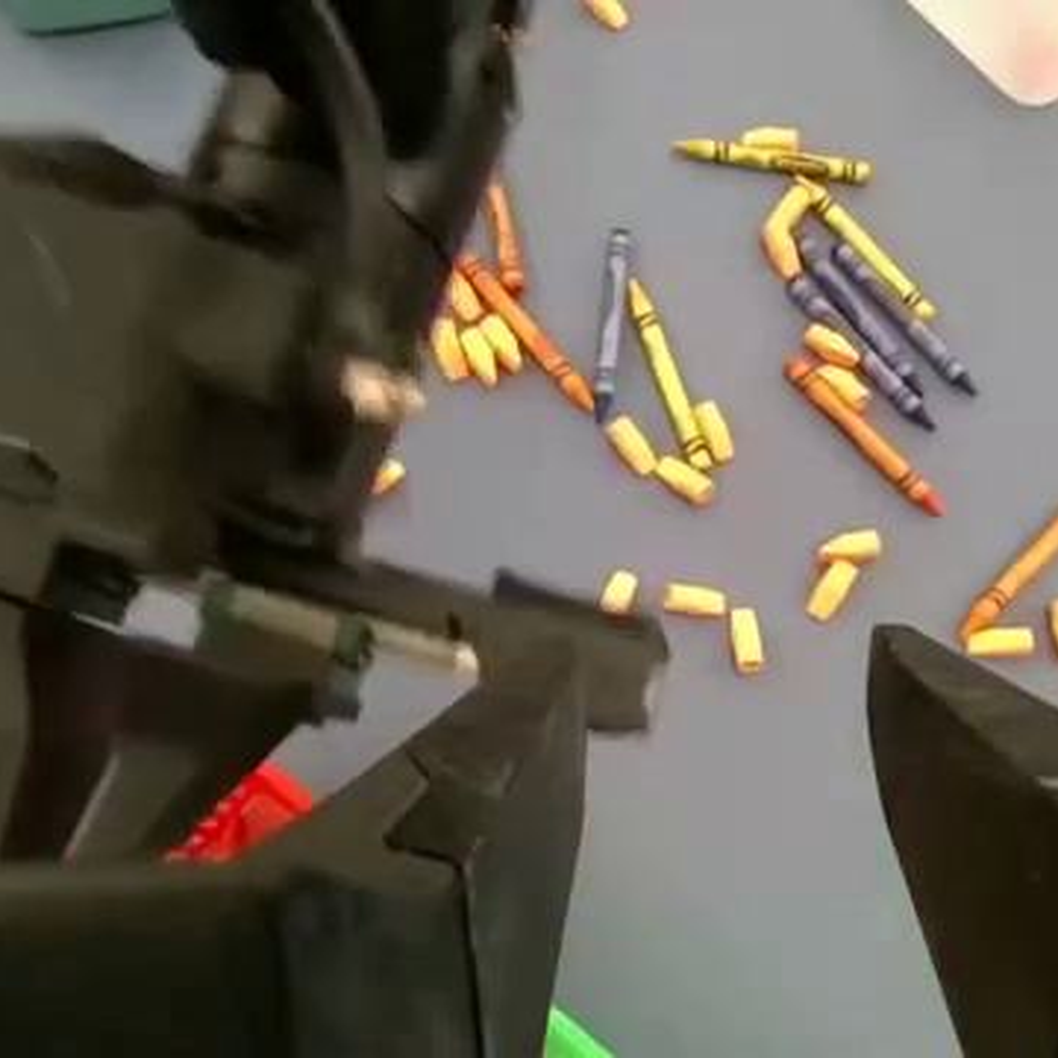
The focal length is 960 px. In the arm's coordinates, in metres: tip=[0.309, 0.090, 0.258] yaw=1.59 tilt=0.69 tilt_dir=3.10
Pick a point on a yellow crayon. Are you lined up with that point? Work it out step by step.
Yellow crayon: at (650, 333)
Spot straight below the gripper: (630, 802)
Gap right in the picture ≈ 0.007 m
Gap up in the picture ≈ 0.193 m
Picture right, in the arm's axes = (cos(yaw), sin(yaw)) = (cos(1.59), sin(1.59)) = (-0.019, 1.000)
Picture up, in the arm's axes = (-sin(yaw), cos(yaw)) = (-1.000, -0.019)
Move = gap right · picture right + gap up · picture up = 0.007 · (-0.019, 1.000) + 0.193 · (-1.000, -0.019) = (-0.193, 0.003) m
Target = tip + move = (0.309, 0.090) + (-0.193, 0.003) = (0.116, 0.093) m
Distance to move = √((-0.193)² + 0.003²) = 0.193 m
Lined up (within 0.02 m)? 0.193 ≥ 0.02, so no
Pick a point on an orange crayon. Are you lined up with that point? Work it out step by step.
Orange crayon: at (800, 371)
Spot straight below the gripper: (630, 802)
Gap right in the picture ≈ 0.072 m
Gap up in the picture ≈ 0.179 m
Picture right, in the arm's axes = (cos(yaw), sin(yaw)) = (cos(1.59), sin(1.59)) = (-0.019, 1.000)
Picture up, in the arm's axes = (-sin(yaw), cos(yaw)) = (-1.000, -0.019)
Move = gap right · picture right + gap up · picture up = 0.072 · (-0.019, 1.000) + 0.179 · (-1.000, -0.019) = (-0.180, 0.069) m
Target = tip + move = (0.309, 0.090) + (-0.180, 0.069) = (0.129, 0.159) m
Distance to move = √((-0.180)² + 0.069²) = 0.193 m
Lined up (within 0.02 m)? 0.193 ≥ 0.02, so no
